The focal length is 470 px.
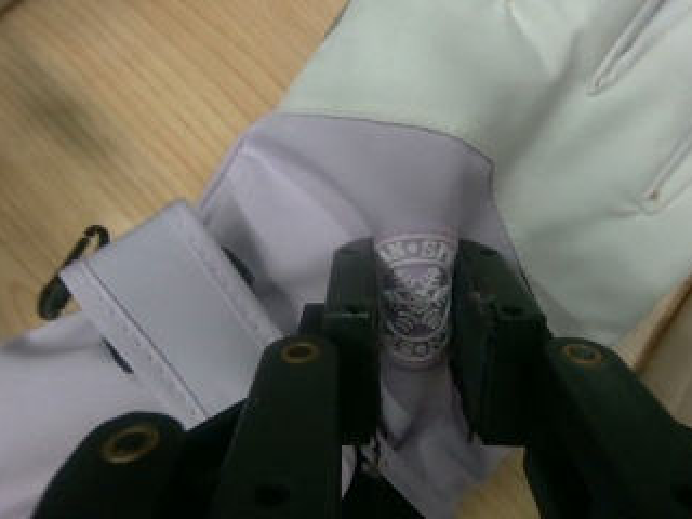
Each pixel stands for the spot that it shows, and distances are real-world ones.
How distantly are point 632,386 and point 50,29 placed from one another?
0.816 ft

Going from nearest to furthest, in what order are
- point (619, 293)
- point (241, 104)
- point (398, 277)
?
point (398, 277) < point (619, 293) < point (241, 104)

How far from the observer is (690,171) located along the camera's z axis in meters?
0.153

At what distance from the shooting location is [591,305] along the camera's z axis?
156 millimetres

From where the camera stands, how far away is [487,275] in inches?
3.42

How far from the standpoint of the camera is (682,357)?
0.490 feet

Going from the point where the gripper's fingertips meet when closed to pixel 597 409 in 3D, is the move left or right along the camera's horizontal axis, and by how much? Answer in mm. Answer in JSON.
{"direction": "right", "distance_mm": 17}

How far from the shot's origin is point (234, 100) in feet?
0.620

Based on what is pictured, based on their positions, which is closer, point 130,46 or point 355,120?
point 355,120

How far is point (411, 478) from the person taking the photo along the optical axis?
0.096 metres

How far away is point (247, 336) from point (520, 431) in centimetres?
5.5

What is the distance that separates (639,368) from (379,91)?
0.125m

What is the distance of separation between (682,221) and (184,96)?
0.625 ft

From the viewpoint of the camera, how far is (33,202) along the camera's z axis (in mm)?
190

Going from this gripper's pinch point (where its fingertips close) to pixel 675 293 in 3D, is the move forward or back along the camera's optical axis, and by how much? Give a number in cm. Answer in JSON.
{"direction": "forward", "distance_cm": 4.2}

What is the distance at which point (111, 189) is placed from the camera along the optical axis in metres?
0.187

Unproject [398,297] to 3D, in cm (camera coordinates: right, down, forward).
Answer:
(1.1, 0.8, 9.6)

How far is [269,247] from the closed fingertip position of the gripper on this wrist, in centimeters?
3.4

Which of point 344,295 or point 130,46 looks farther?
point 130,46

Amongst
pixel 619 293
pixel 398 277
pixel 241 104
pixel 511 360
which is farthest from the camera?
pixel 241 104

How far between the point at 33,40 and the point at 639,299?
262 millimetres

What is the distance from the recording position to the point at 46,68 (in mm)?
203

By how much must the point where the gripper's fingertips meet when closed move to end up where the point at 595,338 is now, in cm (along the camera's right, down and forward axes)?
(7.1, 2.0, 4.3)

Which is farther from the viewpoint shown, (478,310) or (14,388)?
(14,388)

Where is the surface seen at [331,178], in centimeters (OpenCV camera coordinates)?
(-0.3, -1.8, 10.6)

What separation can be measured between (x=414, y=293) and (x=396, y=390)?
21 mm

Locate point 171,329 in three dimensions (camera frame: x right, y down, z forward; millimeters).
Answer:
(-35, 14, 96)
